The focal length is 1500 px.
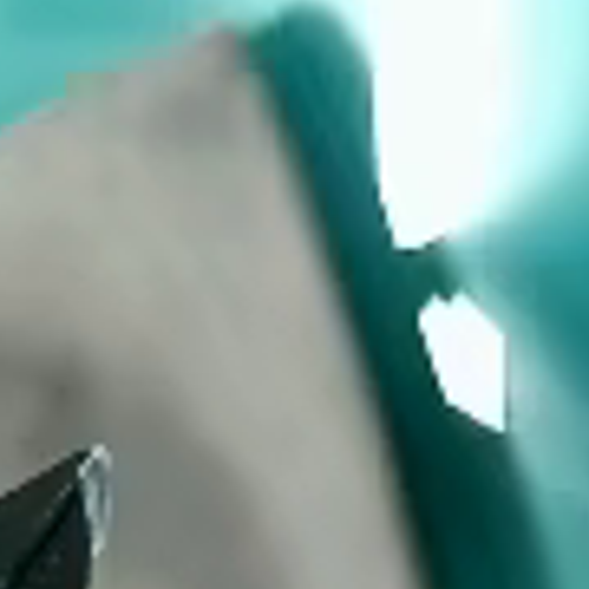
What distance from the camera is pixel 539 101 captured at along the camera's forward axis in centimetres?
17.3

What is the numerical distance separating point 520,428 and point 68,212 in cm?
6.5

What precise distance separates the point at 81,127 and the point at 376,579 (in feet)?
0.232

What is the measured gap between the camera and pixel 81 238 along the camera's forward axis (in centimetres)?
19.8

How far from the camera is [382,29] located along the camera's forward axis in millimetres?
179

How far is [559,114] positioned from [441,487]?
5.1cm

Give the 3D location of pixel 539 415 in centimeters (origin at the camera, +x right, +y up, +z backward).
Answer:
(3.0, -1.5, -18.5)

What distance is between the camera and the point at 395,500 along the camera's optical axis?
0.641ft

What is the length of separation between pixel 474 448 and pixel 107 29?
0.235 feet

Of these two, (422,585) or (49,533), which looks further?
(422,585)

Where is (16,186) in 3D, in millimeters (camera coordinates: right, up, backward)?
(-37, 14, -200)

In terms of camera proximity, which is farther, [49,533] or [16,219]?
[16,219]

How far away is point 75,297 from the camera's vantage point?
200 mm

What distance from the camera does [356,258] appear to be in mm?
189

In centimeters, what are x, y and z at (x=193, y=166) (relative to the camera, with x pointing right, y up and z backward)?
(-1.3, 1.6, -19.0)

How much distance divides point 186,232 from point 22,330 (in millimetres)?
29

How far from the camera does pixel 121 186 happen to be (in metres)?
0.194

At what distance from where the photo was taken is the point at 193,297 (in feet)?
0.637

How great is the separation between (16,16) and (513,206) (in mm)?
72

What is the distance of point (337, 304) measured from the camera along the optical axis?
19.0cm
